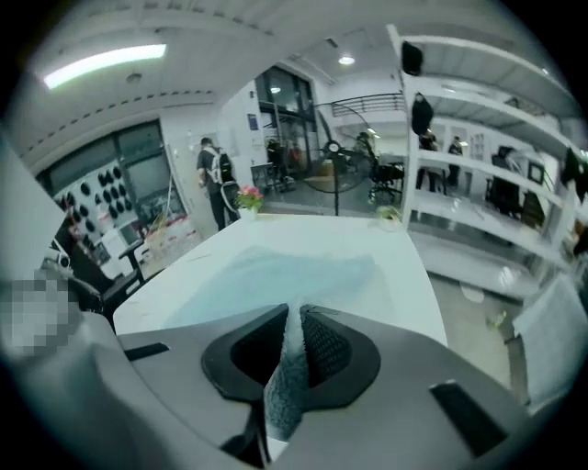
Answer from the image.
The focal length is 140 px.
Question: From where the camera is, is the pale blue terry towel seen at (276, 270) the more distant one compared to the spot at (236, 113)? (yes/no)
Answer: No

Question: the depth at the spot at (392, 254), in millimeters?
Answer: 303 mm

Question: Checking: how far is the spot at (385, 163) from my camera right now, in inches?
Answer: 75 in

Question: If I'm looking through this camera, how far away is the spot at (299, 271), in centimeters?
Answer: 30 cm

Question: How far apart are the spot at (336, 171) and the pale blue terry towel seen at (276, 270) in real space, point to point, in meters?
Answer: 1.18 m

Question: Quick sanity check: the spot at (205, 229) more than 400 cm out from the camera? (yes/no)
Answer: No

